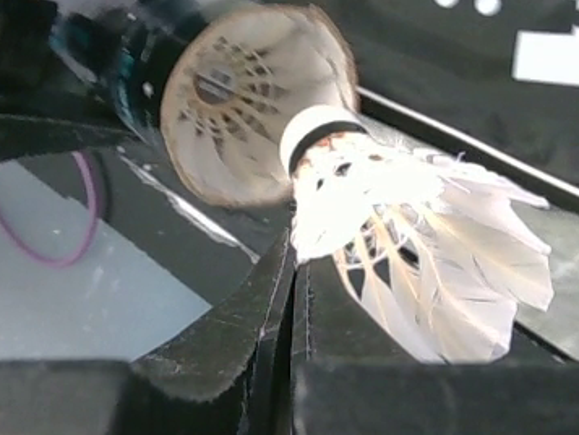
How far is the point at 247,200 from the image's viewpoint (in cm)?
20.6

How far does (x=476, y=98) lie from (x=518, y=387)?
0.335 m

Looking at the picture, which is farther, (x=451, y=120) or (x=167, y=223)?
(x=167, y=223)

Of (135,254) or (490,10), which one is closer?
(490,10)

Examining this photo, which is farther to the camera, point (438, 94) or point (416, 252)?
point (438, 94)

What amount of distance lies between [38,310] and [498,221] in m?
0.506

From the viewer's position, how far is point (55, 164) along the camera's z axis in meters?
0.540

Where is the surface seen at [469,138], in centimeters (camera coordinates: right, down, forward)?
(10.0, -4.4, 34.8)

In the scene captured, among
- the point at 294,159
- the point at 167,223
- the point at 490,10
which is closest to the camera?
the point at 294,159

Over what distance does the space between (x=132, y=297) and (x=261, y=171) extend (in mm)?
334

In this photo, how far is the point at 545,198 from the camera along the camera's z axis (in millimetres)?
333

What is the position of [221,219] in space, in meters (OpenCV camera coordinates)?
(-0.049, 0.001, 0.472)

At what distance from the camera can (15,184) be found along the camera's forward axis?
1.855 feet

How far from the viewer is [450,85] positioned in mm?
352

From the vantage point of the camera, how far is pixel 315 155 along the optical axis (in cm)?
16.7

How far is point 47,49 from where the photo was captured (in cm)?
27.3

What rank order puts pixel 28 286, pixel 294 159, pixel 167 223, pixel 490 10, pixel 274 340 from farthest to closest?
1. pixel 28 286
2. pixel 167 223
3. pixel 490 10
4. pixel 294 159
5. pixel 274 340

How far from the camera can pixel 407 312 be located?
142 millimetres

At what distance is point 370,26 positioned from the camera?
37.2 cm

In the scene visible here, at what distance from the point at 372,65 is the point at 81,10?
0.580 feet

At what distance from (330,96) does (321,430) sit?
0.635ft

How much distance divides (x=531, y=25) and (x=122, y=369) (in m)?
0.340

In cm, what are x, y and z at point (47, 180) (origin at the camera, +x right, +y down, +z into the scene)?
(-20.4, -3.2, 54.7)
